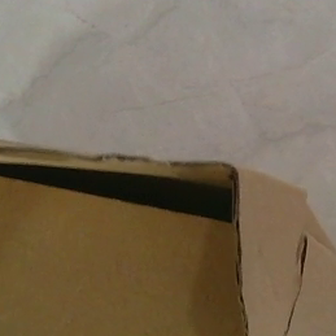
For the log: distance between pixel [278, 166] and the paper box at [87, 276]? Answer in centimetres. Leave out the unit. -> 17.6
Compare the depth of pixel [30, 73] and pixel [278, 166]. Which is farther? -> pixel [30, 73]
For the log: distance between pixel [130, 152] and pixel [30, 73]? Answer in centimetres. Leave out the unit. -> 9.8
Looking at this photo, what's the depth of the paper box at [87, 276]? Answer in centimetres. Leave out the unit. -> 14.7
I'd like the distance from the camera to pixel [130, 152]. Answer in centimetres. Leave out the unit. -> 33.5
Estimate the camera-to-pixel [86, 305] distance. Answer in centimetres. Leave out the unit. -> 14.5
